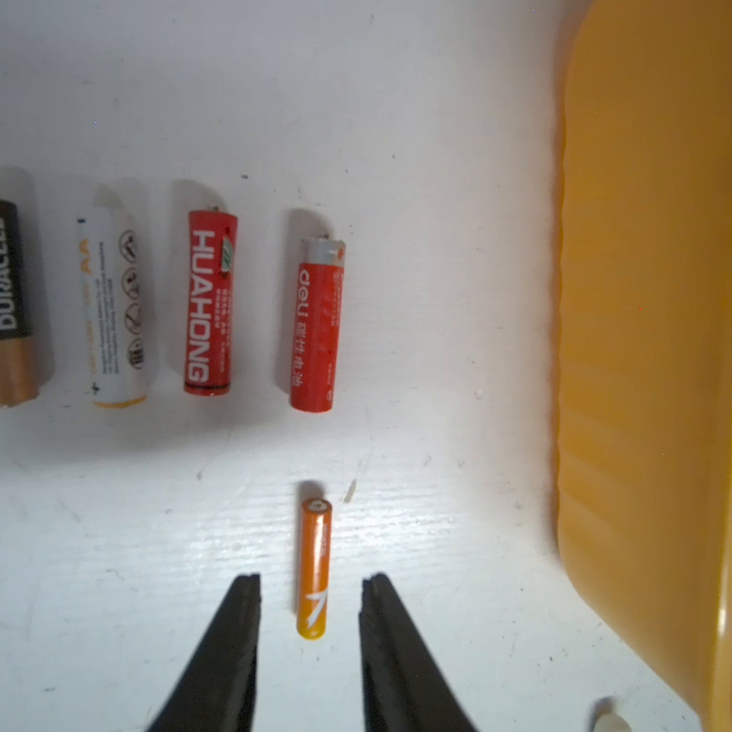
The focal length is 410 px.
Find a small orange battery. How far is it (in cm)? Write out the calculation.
Location: (317, 509)
Opposite edges: (310, 639), (317, 498)
Apparent span = sqrt((317 - 310)^2 + (639 - 498)^2) = 141 px
True span: about 4.5 cm
Depth = focal length * true span / apparent span = 410 * 4.5 / 141 = 13.1 cm
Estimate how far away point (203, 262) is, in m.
0.108
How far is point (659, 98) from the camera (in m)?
0.100
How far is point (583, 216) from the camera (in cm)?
12.9
